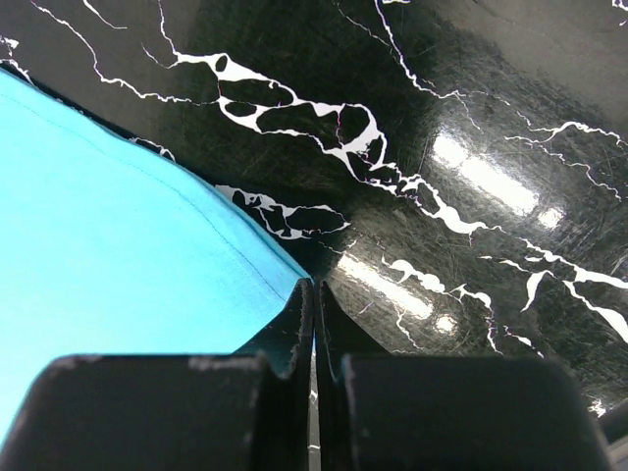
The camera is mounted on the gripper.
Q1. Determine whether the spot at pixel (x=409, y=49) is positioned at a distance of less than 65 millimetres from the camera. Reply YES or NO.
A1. NO

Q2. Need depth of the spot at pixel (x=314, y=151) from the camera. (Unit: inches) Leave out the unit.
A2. 6.8

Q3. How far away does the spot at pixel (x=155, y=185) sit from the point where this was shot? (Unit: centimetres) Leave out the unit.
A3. 19.3

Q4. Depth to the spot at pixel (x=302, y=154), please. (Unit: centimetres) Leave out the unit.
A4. 17.4

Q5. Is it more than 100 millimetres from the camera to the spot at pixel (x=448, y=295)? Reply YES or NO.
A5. YES

